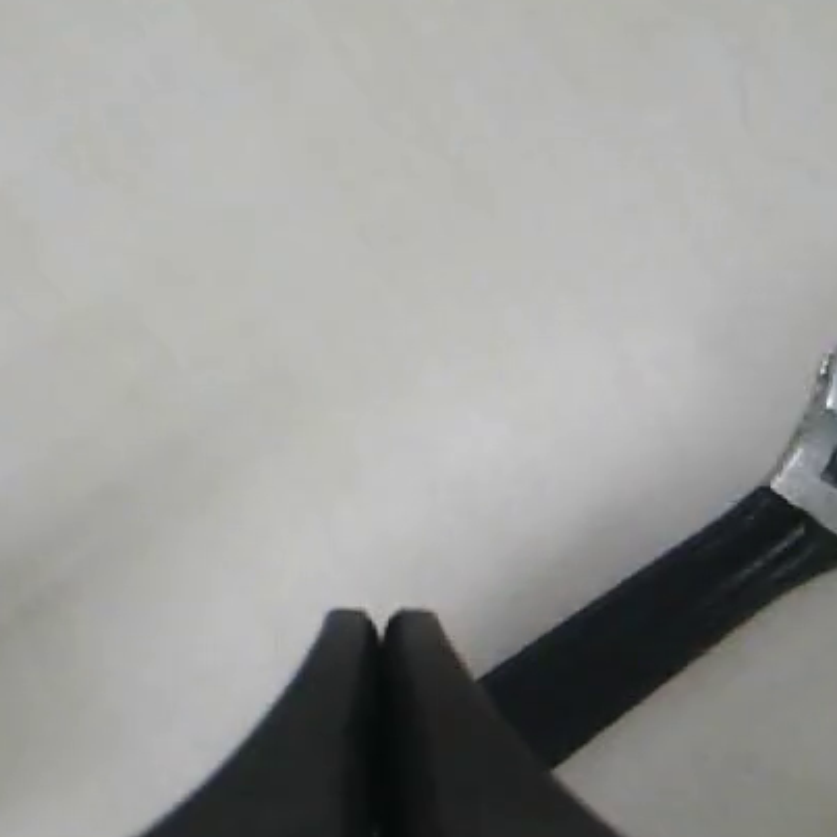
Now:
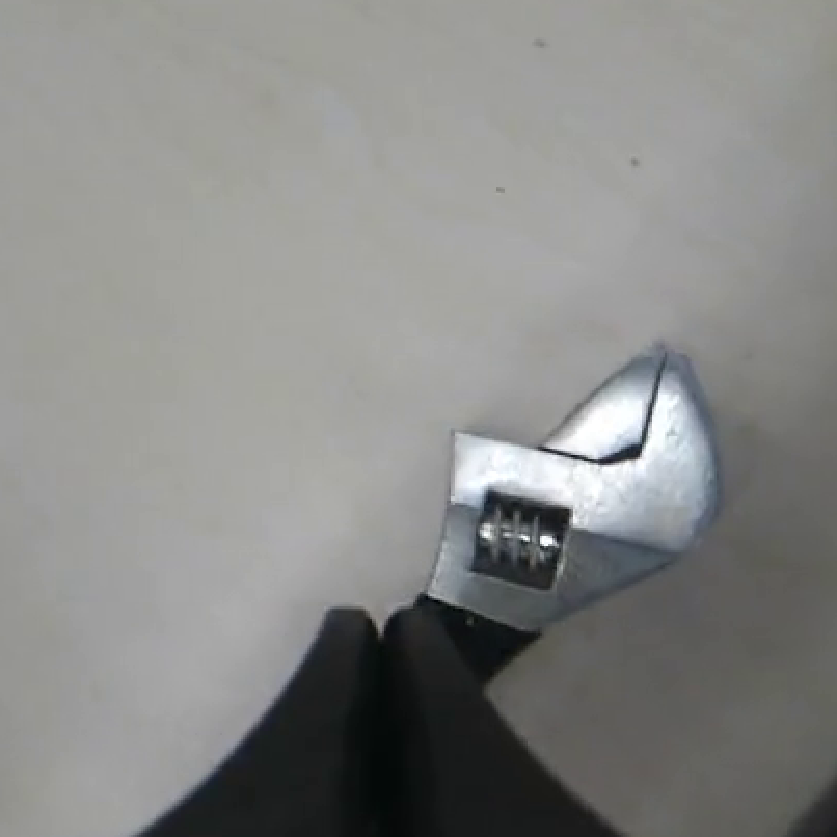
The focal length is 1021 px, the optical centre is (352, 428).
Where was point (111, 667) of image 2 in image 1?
[374, 513]
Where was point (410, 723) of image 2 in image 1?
on the gripper
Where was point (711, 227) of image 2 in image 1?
out of view
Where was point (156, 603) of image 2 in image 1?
[430, 462]
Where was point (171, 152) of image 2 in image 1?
[527, 37]
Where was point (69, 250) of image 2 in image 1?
[406, 112]
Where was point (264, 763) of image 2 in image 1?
on the gripper
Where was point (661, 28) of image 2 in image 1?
out of view
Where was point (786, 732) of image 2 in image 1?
out of view
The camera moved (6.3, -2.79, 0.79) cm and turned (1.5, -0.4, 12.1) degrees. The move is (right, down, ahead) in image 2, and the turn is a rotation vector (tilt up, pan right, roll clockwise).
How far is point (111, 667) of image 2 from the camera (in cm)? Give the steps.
In image 1: (374, 513)
Lens distortion: small
Without the rotation = (374, 513) rotated by (-1.5, 0.4, -12.1) degrees = (401, 533)
Shift in x = 401 - 111 = 290 px
Pixels from centre = 401 - 352 = 49 px
Depth = (focal length * move right - pixels from centre * move ahead) / shift = (1021 * 6.3 - 49 * 0.79) / 290 = (6432.3 - 38.71) / 290 = 6393.59 / 290 = 22.0 cm
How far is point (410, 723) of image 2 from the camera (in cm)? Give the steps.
In image 1: it moves with the camera, so can't triangulate
Depth ~ 9.0 cm
